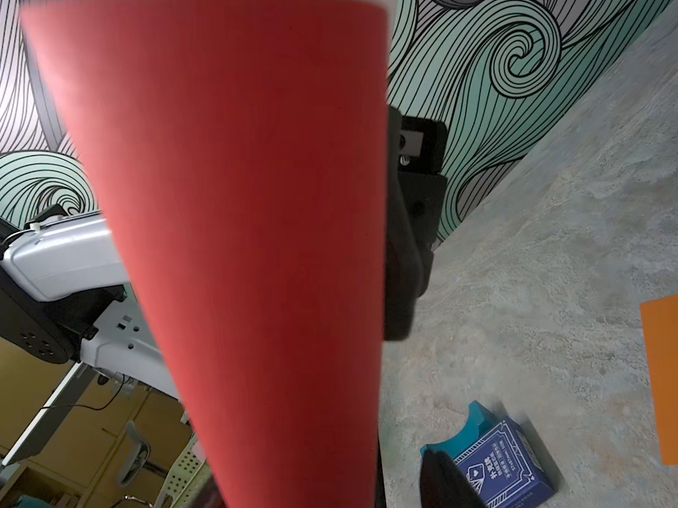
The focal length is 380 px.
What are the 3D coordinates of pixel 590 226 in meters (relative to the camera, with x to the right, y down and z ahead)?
(0.258, -0.026, 0.397)

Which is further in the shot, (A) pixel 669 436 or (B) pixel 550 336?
(B) pixel 550 336

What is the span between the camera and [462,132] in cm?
63.1

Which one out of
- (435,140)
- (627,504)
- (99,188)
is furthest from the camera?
(627,504)

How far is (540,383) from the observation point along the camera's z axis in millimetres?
339

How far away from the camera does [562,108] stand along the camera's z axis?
0.616 meters

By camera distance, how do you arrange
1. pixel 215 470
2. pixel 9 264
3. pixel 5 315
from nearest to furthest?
pixel 215 470 → pixel 9 264 → pixel 5 315

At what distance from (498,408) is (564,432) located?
0.220ft

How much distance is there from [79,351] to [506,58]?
673 millimetres

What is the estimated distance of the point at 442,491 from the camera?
77 millimetres

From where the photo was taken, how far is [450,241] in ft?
2.020

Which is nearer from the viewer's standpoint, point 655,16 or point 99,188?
point 99,188

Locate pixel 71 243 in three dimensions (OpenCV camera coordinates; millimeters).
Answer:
(-208, -8, 285)

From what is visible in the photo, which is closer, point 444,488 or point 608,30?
point 444,488

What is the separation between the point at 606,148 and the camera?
44.4 cm

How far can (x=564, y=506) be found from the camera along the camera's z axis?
0.269 metres

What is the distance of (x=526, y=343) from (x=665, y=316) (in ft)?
0.375

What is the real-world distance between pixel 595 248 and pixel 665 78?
21.3cm

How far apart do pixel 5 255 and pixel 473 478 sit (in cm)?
43.0

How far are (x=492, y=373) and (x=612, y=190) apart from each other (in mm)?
215

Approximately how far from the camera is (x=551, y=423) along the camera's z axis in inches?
12.22

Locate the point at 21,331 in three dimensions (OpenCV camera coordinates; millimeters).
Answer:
(-303, 69, 346)

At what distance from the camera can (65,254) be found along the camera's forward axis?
0.292 m
